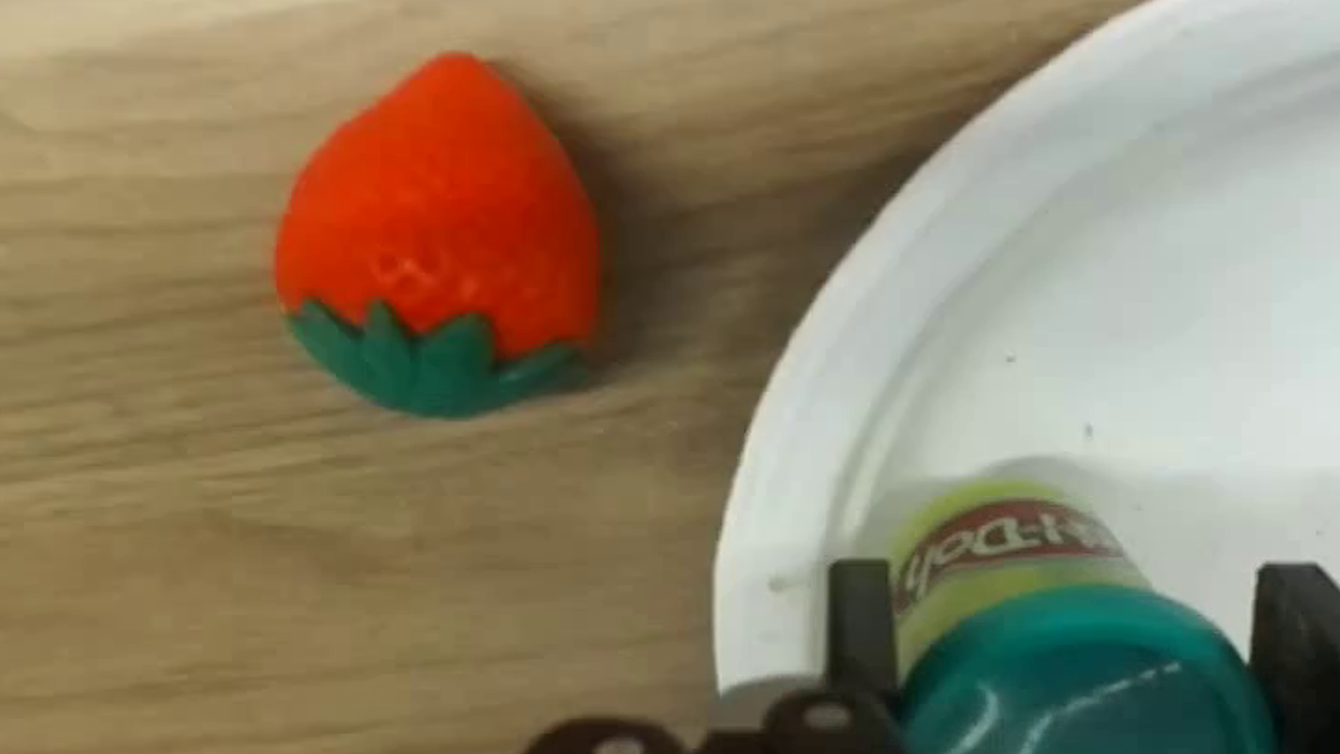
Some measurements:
To fit around the strawberry toy @ 433,253, the fingers should spread 4.2 centimeters.
Between the green-lidded Play-Doh container @ 1086,717 and the strawberry toy @ 433,253, the distance is 9.7 centimeters.
Along the camera's viewing axis, the strawberry toy @ 433,253 is 16.8 centimeters out.
